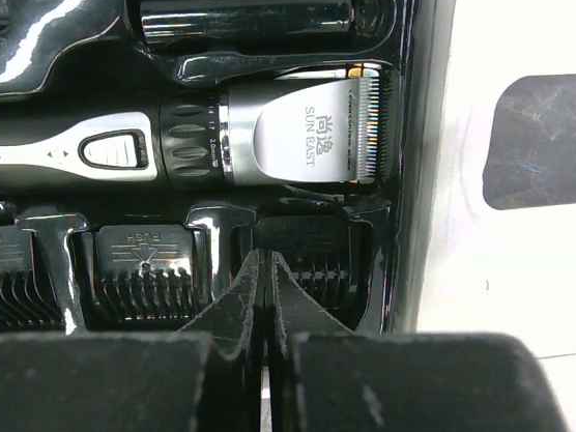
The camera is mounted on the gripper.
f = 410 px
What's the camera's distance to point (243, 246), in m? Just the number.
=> 0.152
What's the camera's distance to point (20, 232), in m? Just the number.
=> 0.149
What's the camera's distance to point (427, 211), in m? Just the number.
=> 0.142
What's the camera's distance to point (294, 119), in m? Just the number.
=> 0.139
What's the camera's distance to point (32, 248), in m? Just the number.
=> 0.150
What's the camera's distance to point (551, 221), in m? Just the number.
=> 0.147
